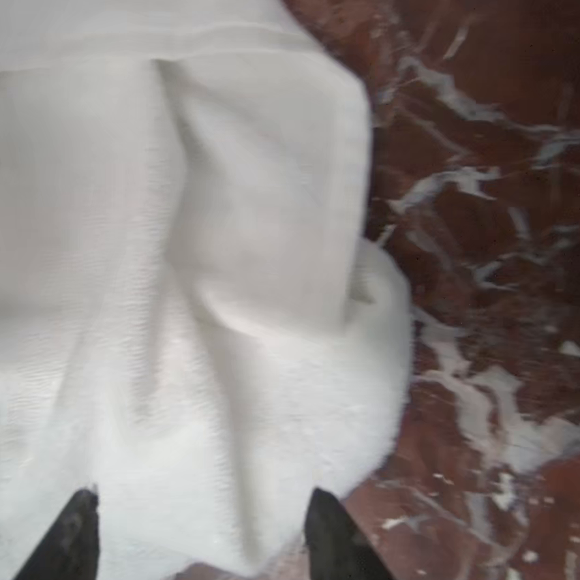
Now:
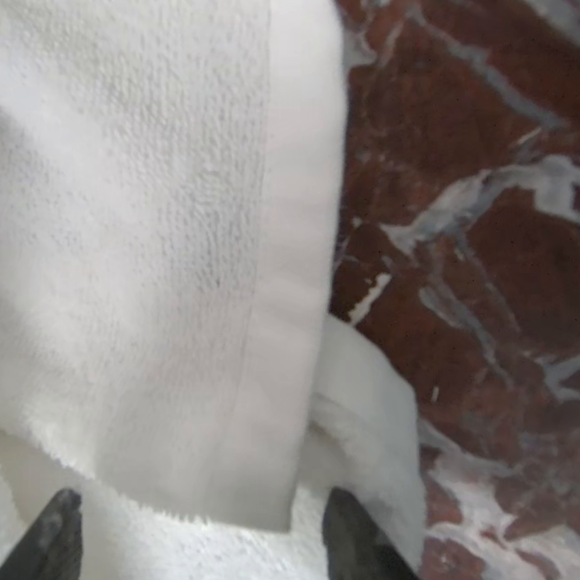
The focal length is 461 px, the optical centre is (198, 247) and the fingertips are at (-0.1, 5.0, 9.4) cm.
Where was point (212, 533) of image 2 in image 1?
[296, 365]
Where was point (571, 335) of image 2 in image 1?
[485, 253]
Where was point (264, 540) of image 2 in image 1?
[328, 357]
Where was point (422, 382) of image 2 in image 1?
[413, 281]
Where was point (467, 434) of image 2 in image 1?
[439, 312]
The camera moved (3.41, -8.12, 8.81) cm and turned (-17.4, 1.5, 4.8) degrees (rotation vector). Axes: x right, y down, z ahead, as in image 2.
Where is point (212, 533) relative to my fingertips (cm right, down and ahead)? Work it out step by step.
In image 1: (296, 365)
Lens distortion: small
With the camera's turn undone = (296, 365) rotated by (17.4, -1.5, -4.8) degrees = (284, 215)
Shift in y = 215 - 533 = -318 px
Pixels from centre = 215 - 247 = -32 px
Depth = (focal length · move down - pixels from centre · move ahead) / shift = (461 · (-8.12) - (-32) · 8.81) / (-318) = (-3743.32 - (-281.92)) / (-318) = -3461.4 / (-318) = 10.9 cm
Right of the camera ≈ 0.4 cm
Down from the camera ≈ 6.3 cm
Offset = (right, down, depth) - fingertips = (0.4, 6.3, 10.9) - (-0.1, 5.0, 9.4) = (0.5, 1.3, 1.5) cm
Would the fingertips close on that exact spot? maybe
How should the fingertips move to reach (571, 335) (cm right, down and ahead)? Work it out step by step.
In image 1: (485, 253)
Lens distortion: small
With the camera's turn undone = (485, 253) rotated by (17.4, -1.5, -4.8) degrees = (476, 85)
Shift in y = 85 - 335 = -250 px
Pixels from centre = 85 - 247 = -162 px
Depth = (focal length · move down - pixels from centre · move ahead) / shift = (461 · (-8.12) - (-162) · 8.81) / (-250) = (-3743.32 - (-1427.22)) / (-250) = -2316.1 / (-250) = 9.3 cm
Right of the camera ≈ 7.5 cm
Down from the camera ≈ 1.6 cm
Offset = (right, down, depth) - fingertips = (7.5, 1.6, 9.3) - (-0.1, 5.0, 9.4) = (7.6, -3.4, -0.1) cm
Would the fingertips close on that exact spot? no
